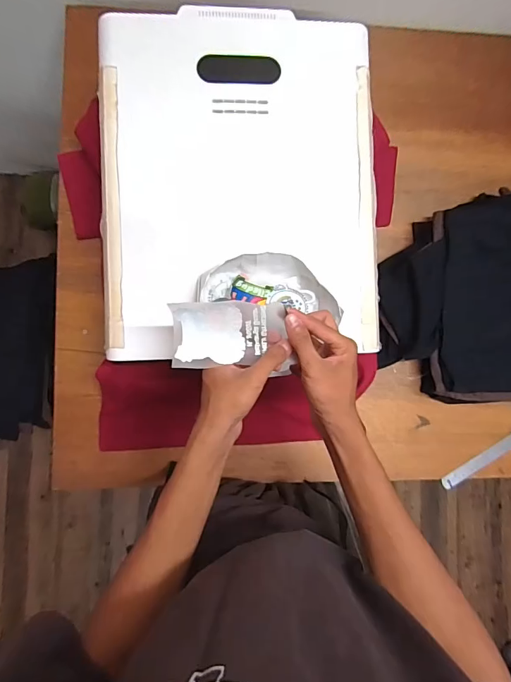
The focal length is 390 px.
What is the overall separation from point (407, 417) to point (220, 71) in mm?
668

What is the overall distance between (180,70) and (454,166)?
1.819 ft

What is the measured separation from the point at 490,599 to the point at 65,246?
1963mm

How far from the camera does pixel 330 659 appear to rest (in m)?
0.274

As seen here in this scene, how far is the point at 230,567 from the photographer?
13.27 inches

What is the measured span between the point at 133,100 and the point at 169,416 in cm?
49.7

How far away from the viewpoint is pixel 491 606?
5.177 feet

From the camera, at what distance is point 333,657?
277 mm

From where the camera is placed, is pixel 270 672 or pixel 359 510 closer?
pixel 270 672

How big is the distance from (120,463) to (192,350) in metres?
0.366

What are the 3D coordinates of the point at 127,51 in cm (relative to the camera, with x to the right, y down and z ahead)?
(-18.4, -41.6, 56.9)

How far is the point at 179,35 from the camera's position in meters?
0.578

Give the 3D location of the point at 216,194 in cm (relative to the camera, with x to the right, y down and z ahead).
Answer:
(-6.0, -22.1, 59.6)

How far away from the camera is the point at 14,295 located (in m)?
1.056

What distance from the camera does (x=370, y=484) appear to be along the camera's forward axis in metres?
0.405

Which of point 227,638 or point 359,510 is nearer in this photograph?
point 227,638

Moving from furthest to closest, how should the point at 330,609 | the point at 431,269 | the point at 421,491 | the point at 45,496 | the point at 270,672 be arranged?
the point at 421,491 > the point at 45,496 > the point at 431,269 > the point at 330,609 > the point at 270,672

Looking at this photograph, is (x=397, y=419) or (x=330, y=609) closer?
(x=330, y=609)

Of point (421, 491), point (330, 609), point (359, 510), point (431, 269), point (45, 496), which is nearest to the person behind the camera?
point (330, 609)

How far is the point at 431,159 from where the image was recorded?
0.784 m

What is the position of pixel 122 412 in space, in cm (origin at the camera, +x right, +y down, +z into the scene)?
(-22.8, 12.4, 67.2)

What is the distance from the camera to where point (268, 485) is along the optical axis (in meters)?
0.674

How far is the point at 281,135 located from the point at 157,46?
8.58 inches
